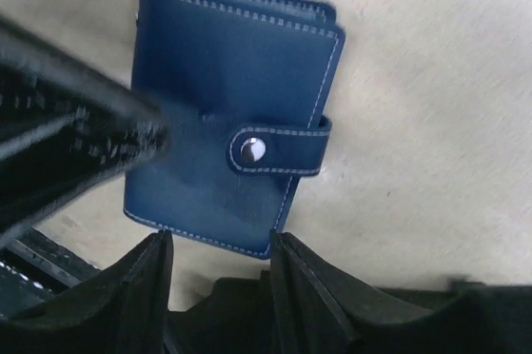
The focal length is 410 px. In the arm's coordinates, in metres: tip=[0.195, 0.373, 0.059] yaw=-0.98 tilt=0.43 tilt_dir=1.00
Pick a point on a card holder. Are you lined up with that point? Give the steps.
Card holder: pixel (241, 47)
Going straight down, the gripper lands at: (235, 206)
Offset right in the picture ≈ 0.003 m
Offset up in the picture ≈ 0.068 m
Picture right, in the arm's axes = (cos(yaw), sin(yaw)) = (cos(-0.98), sin(-0.98)) = (0.557, -0.830)
Picture up, in the arm's axes = (-sin(yaw), cos(yaw)) = (0.830, 0.557)
Move = offset right × picture right + offset up × picture up = 0.003 × (0.557, -0.830) + 0.068 × (0.830, 0.557) = (0.058, 0.035) m
New position = tip + move = (0.195, 0.373) + (0.058, 0.035) = (0.253, 0.408) m
Distance to move = √(0.058² + 0.035²) = 0.068 m
Lined up (within 0.02 m)? 0.068 ≥ 0.02, so no
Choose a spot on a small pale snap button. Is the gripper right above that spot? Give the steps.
Small pale snap button: pixel (251, 151)
Going straight down, the gripper lands at: (235, 206)
Offset right in the picture ≈ 0.008 m
Offset up in the picture ≈ 0.030 m
Picture right, in the arm's axes = (cos(yaw), sin(yaw)) = (cos(-0.98), sin(-0.98)) = (0.557, -0.830)
Picture up, in the arm's axes = (-sin(yaw), cos(yaw)) = (0.830, 0.557)
Move = offset right × picture right + offset up × picture up = 0.008 × (0.557, -0.830) + 0.030 × (0.830, 0.557) = (0.029, 0.010) m
New position = tip + move = (0.195, 0.373) + (0.029, 0.010) = (0.224, 0.383) m
Distance to move = √(0.029² + 0.010²) = 0.031 m
Lined up (within 0.02 m)? 0.031 ≥ 0.02, so no
